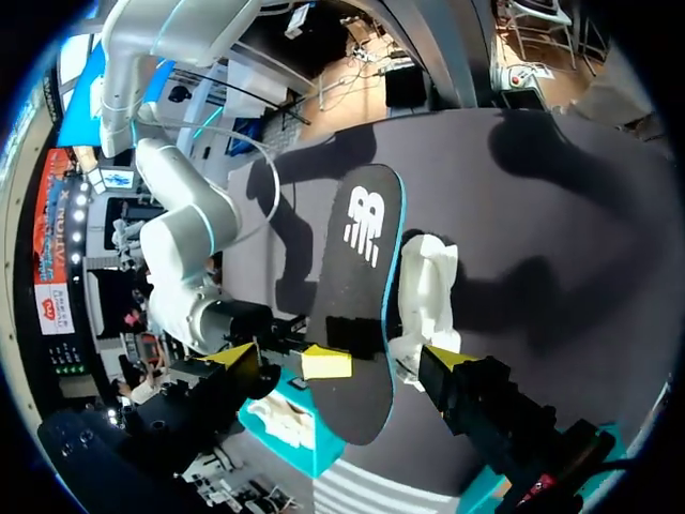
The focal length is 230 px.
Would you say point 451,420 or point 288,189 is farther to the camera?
point 288,189

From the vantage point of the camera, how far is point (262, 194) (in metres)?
0.69

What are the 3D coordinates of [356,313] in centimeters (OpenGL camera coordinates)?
(1.2, -3.8, -16.7)

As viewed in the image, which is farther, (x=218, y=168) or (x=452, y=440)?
(x=218, y=168)

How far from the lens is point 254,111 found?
1.68 meters

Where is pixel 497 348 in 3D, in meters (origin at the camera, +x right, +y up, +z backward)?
(0.287, -0.158, -0.320)

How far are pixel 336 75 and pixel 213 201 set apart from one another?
73.22 inches

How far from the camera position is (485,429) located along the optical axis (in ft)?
0.13

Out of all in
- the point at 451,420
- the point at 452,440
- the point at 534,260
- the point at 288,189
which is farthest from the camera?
the point at 288,189

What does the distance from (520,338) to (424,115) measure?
480mm

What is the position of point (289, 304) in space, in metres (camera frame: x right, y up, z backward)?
(-0.144, -0.120, -0.625)

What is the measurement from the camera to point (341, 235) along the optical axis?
0.18 metres

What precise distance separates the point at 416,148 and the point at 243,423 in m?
0.97

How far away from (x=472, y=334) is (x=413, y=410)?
224mm

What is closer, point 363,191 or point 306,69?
point 363,191

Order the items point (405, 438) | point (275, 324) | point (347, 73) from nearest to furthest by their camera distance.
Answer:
point (275, 324) < point (405, 438) < point (347, 73)

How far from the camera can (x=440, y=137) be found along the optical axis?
0.37m

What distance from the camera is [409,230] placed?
1.384 feet

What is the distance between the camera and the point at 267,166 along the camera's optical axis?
2.251 feet

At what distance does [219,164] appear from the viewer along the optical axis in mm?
2619

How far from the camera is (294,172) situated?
23.78 inches

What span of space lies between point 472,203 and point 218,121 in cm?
386.6

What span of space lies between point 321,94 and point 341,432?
205.7cm
